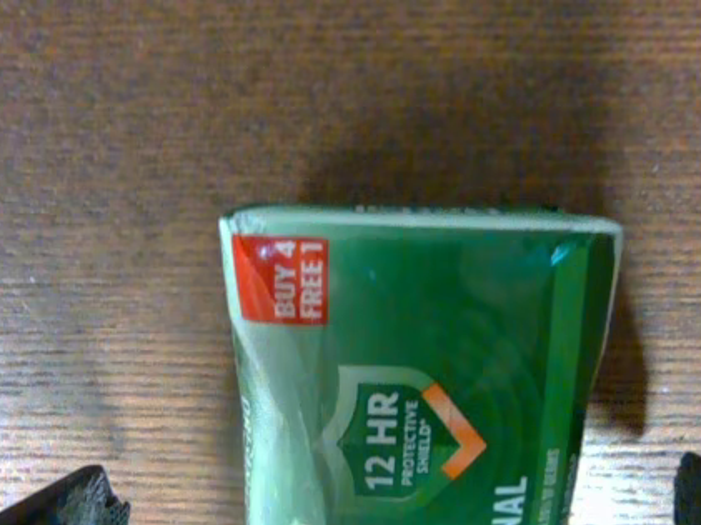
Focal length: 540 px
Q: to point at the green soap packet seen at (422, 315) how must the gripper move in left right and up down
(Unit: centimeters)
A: Centering the claw on the green soap packet means moving it 0.7 centimetres to the right and 4.0 centimetres up.
